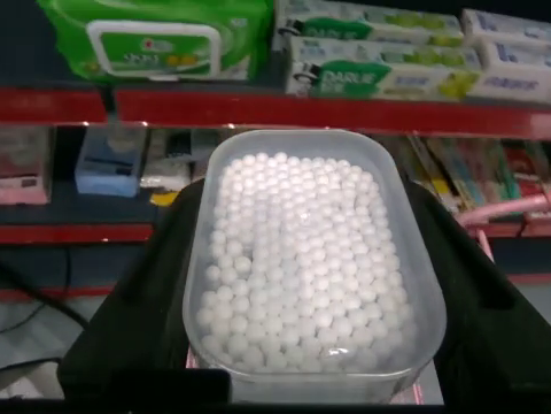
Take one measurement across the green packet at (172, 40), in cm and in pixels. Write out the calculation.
Physical size ≈ 19.0 cm
Edge pixels: (57, 40), (264, 40)
Size in the image = 264 - 57 = 207 px
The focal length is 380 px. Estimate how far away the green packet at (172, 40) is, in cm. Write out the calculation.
Distance = focal length × physical size / size in the image = 380 × 19.0 / 207 = 34.9 cm
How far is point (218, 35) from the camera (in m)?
0.339
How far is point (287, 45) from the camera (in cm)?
40.6
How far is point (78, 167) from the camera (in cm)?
74.4
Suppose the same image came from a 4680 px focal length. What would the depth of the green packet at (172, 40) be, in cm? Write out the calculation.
Distance = focal length × physical size / size in the image = 4680 × 19.0 / 207 = 429.6 cm
